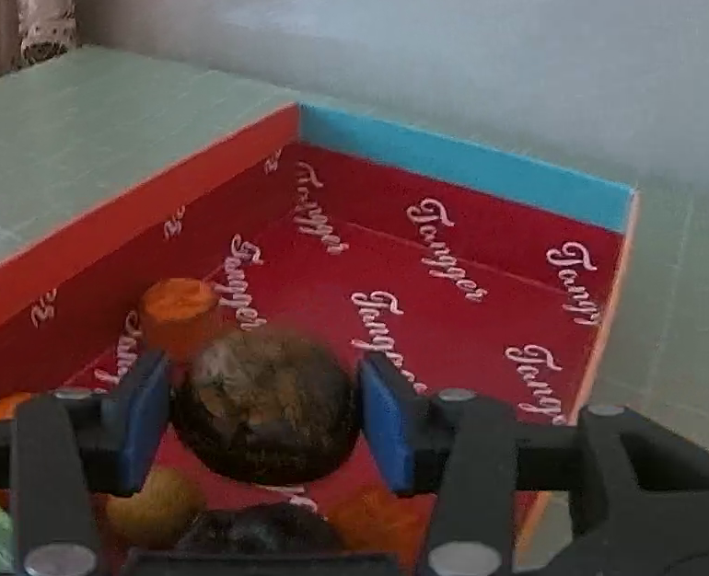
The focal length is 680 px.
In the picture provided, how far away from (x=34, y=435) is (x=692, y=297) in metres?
0.308

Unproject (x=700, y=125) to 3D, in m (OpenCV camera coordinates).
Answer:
(0.234, -0.100, 0.410)

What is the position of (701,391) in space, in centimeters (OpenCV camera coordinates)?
(14.2, 4.5, 25.5)

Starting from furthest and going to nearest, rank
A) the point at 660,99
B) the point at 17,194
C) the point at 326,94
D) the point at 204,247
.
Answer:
the point at 326,94 > the point at 660,99 > the point at 17,194 > the point at 204,247

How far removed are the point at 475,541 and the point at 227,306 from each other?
227 mm

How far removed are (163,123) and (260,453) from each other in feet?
1.242

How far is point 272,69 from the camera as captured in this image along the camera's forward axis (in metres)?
0.565

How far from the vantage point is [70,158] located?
391 mm

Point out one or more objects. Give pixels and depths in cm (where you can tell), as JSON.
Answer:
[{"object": "yellowish fruit", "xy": [151, 509]}, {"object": "dark brown round fruit", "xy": [271, 402]}, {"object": "red box", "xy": [96, 242], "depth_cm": 23.2}]

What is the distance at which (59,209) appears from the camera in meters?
0.342

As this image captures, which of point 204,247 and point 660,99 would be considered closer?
point 204,247

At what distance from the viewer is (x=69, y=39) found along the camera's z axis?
2.032 feet

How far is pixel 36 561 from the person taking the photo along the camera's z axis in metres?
0.057

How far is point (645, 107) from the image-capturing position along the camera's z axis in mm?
424

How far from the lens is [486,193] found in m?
0.302

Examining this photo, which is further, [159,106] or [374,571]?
[159,106]

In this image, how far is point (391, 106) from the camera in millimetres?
525

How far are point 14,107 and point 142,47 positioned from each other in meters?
0.208
